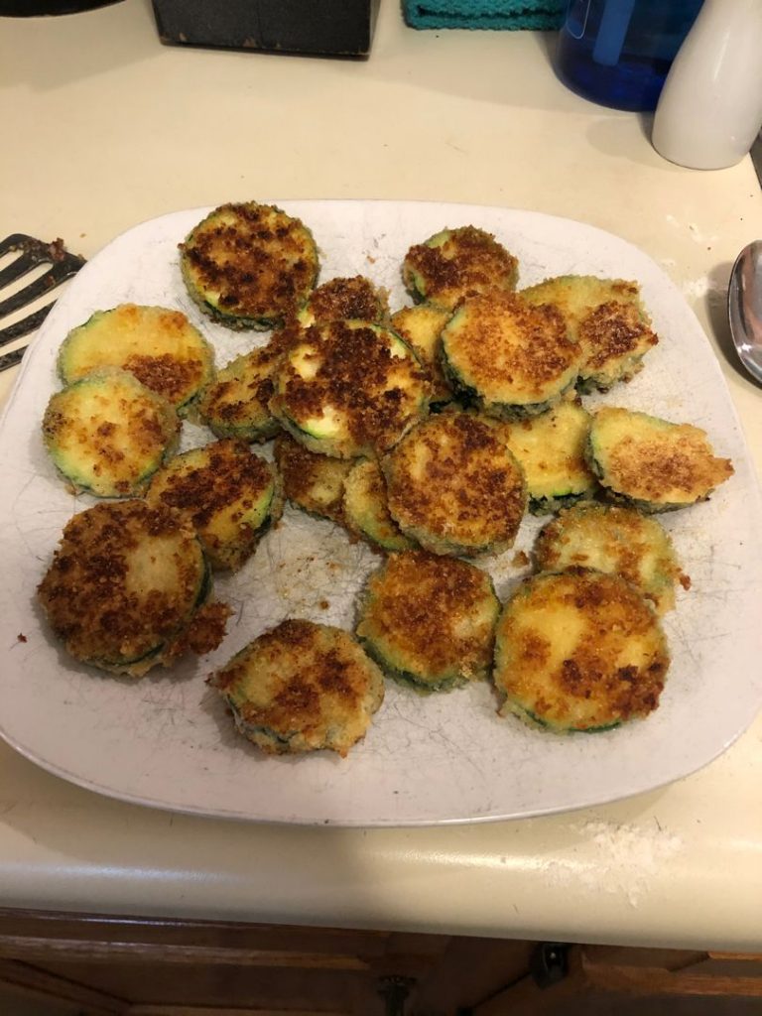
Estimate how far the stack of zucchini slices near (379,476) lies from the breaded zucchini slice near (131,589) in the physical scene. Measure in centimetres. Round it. My estimate is 9 cm.
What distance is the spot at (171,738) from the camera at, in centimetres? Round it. It's about 34 cm away.
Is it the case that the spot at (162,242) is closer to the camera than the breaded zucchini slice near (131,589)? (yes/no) No.
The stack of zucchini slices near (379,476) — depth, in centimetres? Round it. Roughly 39 cm.
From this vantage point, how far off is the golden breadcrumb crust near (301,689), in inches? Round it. 14 in or so.
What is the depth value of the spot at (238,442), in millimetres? 403 mm, roughly.
